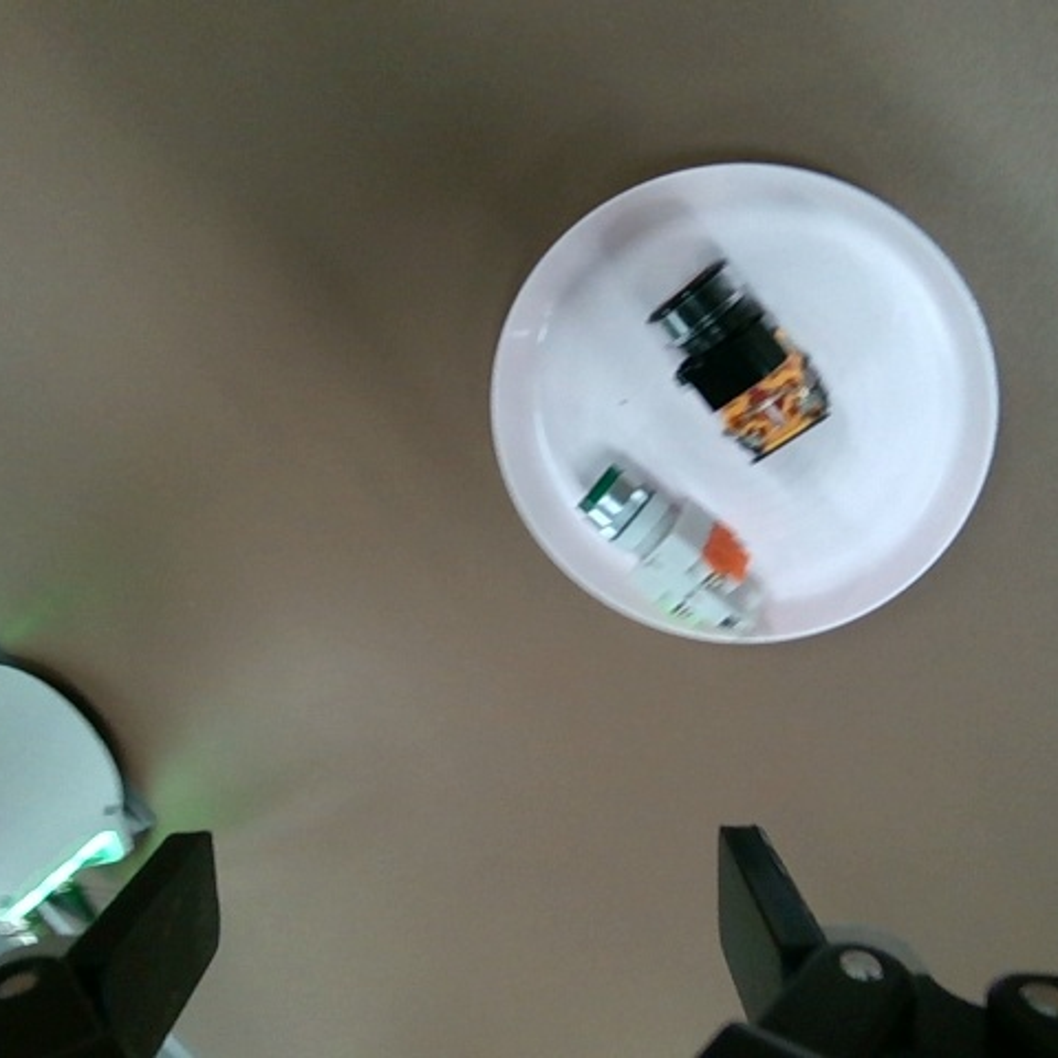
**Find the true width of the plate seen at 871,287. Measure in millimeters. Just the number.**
183

